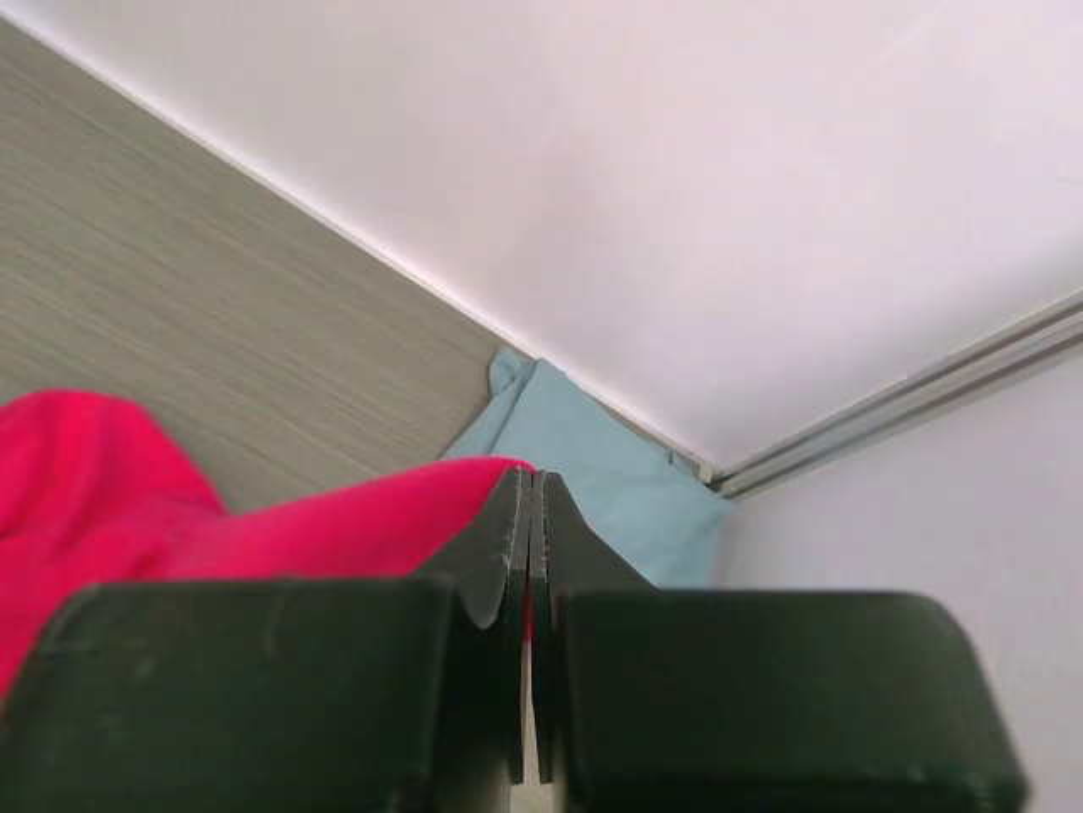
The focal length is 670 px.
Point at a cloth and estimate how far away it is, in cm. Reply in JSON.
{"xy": [637, 492], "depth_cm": 64.1}
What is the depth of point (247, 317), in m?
0.563
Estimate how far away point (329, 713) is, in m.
0.031
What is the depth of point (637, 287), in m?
0.604
